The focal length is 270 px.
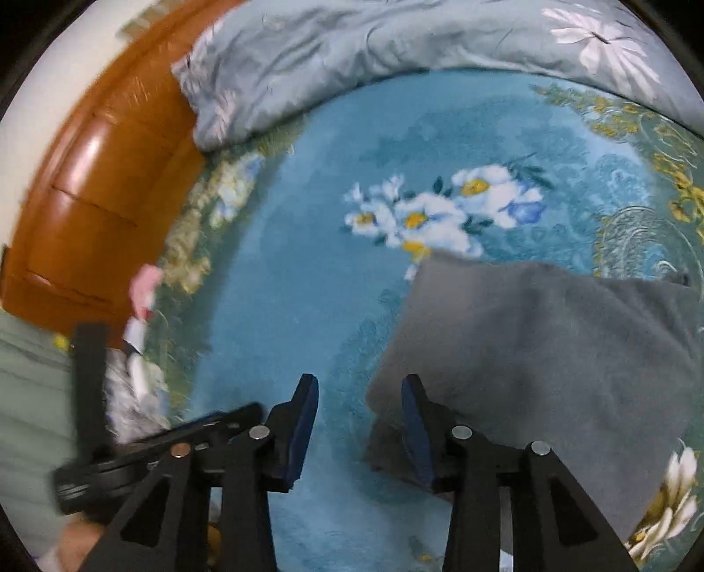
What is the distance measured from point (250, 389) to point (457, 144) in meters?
0.407

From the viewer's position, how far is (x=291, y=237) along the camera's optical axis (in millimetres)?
367

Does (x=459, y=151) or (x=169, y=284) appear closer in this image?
(x=459, y=151)

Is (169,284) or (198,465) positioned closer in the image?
(198,465)

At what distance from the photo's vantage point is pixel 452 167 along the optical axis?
26.2 centimetres

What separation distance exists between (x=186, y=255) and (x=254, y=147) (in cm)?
31.3

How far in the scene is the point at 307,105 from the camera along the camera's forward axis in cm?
45.2

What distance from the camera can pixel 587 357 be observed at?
143 millimetres

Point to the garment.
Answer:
[550, 343]

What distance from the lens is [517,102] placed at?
0.758 ft

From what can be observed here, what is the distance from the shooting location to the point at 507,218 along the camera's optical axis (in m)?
0.214

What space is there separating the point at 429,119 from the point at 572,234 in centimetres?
25.1

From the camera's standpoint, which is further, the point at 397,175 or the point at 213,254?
the point at 213,254

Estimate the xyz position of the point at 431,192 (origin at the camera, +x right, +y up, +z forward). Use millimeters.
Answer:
(82, 127, 269)

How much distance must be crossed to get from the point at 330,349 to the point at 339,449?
0.343 feet

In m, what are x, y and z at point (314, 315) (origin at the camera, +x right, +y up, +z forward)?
(-0.048, -0.008, 0.304)

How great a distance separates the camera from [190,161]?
0.626 m

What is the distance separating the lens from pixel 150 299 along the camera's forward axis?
1.970 feet
